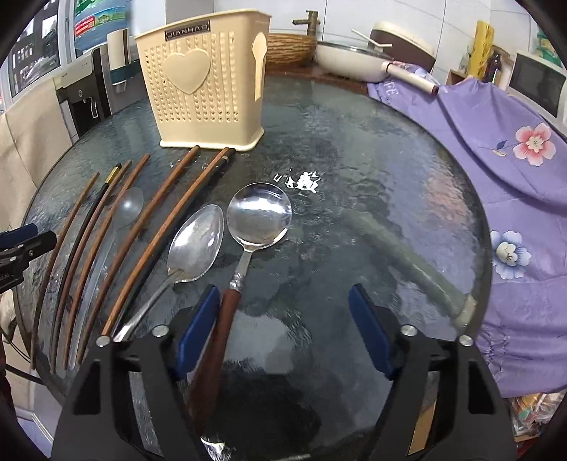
> What depth does the camera see the wood-handled spoon at pixel 259,216 at (m)?
about 0.15 m
> How far off is the spot at 100,211 from whoever took this picture (m)?
about 0.16 m
> Ranking the holder at pixel 205,85 and the spot at 464,278 by distance from the camera, which comes out farther?
the holder at pixel 205,85
> Tell me the distance from the viewpoint to the spot at 182,257. Report lengths in m.
about 0.13 m
> does the spot at 233,405 sit closer to the lens than the spot at 431,288 does
Reply YES or NO.
YES
